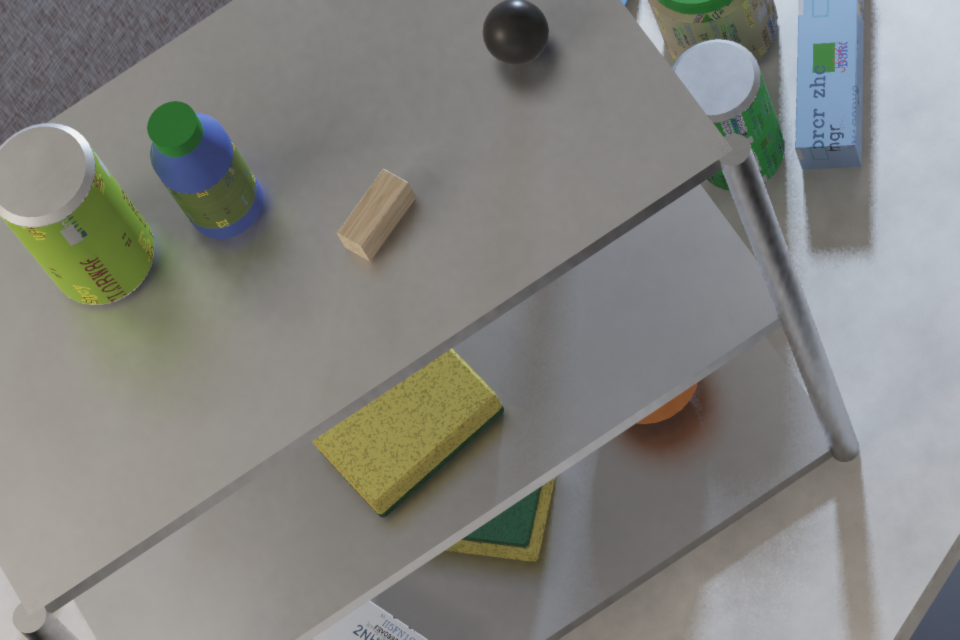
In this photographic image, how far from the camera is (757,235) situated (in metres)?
2.23

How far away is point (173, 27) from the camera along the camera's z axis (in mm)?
3418

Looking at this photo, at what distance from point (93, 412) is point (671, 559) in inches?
21.65

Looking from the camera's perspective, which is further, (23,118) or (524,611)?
(23,118)

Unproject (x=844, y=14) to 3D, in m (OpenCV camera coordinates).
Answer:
(0.267, -0.224, 2.671)

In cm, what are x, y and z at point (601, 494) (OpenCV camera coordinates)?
(8.6, 12.4, 258.9)

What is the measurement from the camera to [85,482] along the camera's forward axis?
84.70 inches

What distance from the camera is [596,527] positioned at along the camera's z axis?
2.58m

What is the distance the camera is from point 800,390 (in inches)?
101.83

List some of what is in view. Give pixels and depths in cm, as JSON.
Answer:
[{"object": "bottle", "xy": [203, 171], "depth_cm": 212.4}, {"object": "ball", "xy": [515, 32], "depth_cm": 216.3}]

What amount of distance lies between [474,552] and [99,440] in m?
0.49

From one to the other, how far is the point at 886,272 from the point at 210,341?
642mm

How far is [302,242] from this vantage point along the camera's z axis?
2182 millimetres

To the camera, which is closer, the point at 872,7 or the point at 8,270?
the point at 8,270

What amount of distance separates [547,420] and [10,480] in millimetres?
379

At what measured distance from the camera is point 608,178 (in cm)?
215.3

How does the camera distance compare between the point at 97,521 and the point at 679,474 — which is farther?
the point at 679,474

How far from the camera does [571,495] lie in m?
2.59
